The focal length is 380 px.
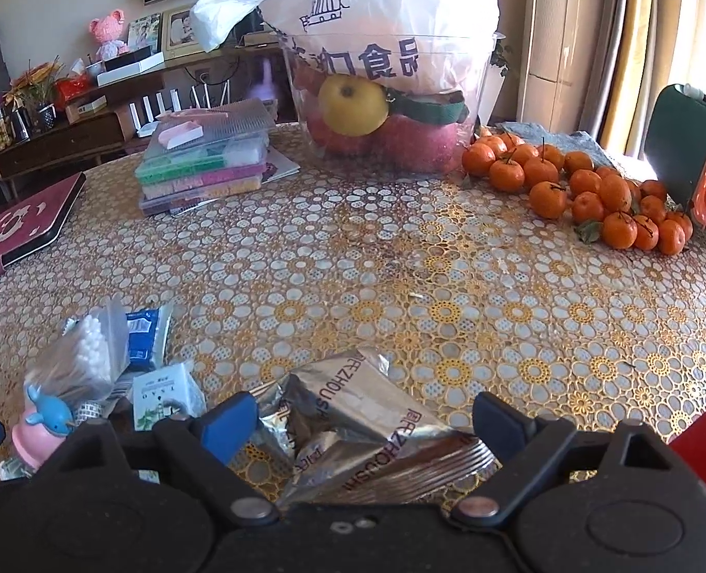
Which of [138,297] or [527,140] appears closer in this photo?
[138,297]

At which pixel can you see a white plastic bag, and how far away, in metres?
(385, 84), 0.299 metres

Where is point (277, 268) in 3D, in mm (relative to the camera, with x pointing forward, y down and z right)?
(276, -13, -55)

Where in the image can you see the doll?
(44,425)

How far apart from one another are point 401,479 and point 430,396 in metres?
0.075

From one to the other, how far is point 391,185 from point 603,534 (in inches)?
13.58

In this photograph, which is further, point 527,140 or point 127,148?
point 127,148

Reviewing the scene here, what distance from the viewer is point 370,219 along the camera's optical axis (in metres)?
0.317

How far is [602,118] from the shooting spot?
40.54 inches

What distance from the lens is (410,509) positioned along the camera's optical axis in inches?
2.11

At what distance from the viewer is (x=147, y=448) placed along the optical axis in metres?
0.075

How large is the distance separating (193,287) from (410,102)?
23.9 cm

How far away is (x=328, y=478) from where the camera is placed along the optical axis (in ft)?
0.392

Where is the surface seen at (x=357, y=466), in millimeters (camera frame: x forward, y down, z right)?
(121, 61, 1)

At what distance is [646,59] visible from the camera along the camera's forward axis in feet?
2.764

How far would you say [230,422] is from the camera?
0.344ft

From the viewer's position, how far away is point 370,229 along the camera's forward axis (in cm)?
30.6

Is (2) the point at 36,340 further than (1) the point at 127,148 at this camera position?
No

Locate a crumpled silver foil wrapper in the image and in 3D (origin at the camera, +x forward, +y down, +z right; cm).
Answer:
[370, 425], at (12.5, 4.7, 0.6)

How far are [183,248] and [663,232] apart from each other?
1.416ft
